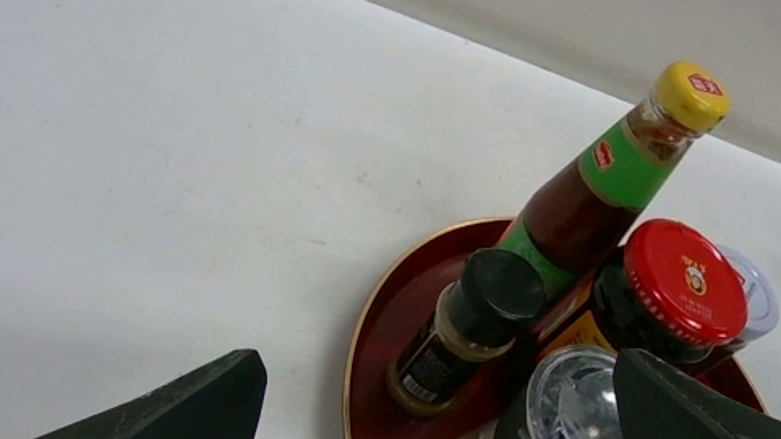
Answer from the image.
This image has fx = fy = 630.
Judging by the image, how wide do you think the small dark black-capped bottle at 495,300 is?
approx. 36mm
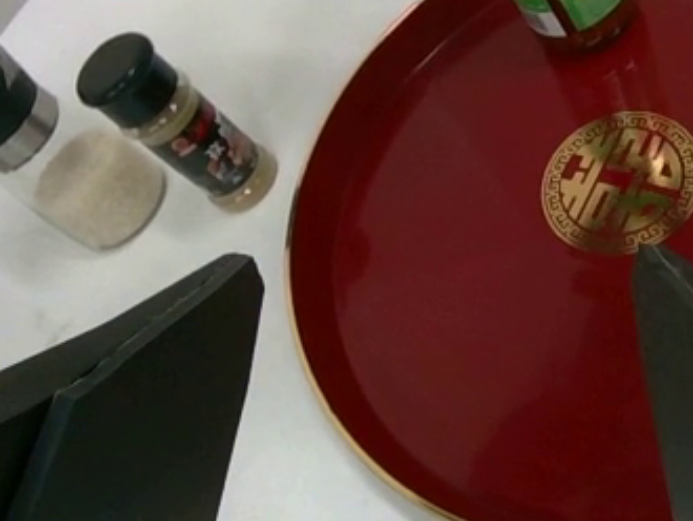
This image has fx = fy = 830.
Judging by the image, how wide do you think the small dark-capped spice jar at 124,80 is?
approx. 35mm
